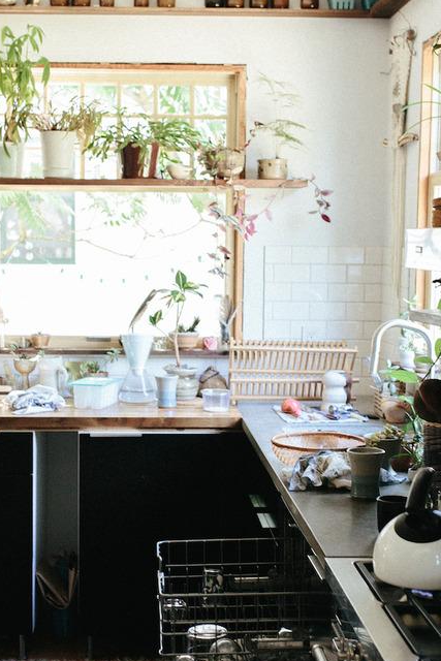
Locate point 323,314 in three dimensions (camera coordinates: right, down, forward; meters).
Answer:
(0.46, -0.07, 4.85)

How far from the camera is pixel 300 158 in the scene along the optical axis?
4.80 meters

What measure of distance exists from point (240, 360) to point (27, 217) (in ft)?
3.90

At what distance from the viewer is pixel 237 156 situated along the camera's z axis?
181 inches

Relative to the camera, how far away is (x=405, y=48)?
4.52m

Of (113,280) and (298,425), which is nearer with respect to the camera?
(298,425)

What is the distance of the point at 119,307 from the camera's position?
489cm

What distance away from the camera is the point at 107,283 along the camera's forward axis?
4896 mm

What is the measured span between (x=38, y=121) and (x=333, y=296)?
4.95 ft

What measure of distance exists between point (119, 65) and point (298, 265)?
3.92 ft

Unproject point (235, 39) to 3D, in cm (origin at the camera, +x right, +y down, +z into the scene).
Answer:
(7, -129, 476)

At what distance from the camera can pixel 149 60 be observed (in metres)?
4.74

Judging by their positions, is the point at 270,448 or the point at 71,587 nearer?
the point at 270,448

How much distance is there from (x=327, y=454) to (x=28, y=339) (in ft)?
6.86

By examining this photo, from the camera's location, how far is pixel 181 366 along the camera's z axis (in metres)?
4.74

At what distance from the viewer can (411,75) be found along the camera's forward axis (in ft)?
14.7

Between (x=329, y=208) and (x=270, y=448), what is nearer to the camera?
(x=270, y=448)

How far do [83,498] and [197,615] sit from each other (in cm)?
87

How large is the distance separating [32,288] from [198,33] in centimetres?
137

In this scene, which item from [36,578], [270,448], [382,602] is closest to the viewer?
[382,602]

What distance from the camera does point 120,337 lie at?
4.71 m

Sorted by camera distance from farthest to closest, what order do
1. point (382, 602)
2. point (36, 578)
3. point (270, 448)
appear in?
point (36, 578) → point (270, 448) → point (382, 602)

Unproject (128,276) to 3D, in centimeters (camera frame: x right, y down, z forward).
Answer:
(-42, -25, 490)
